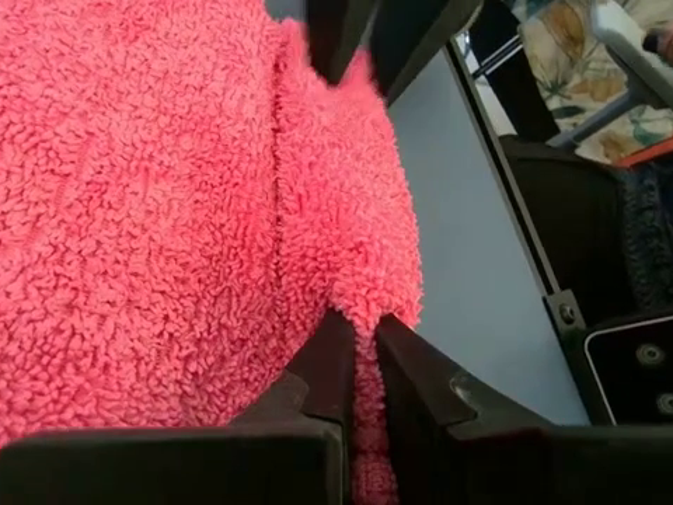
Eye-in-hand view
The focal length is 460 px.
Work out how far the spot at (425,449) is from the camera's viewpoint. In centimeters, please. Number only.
6.4

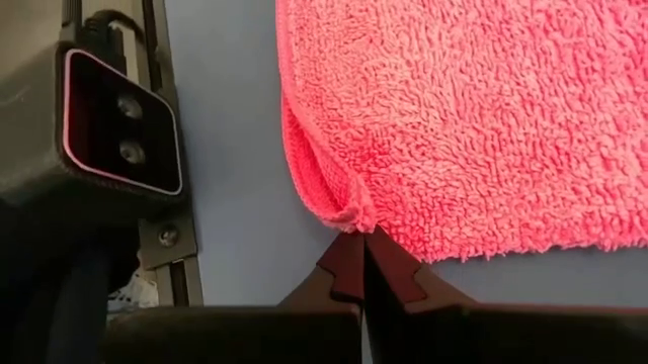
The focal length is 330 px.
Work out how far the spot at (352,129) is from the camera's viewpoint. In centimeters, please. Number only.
10.9

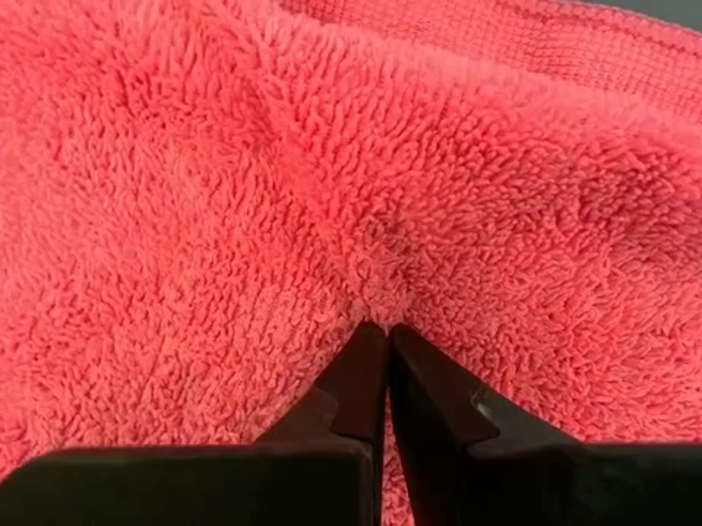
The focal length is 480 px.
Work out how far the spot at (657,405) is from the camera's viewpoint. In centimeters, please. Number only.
10.1

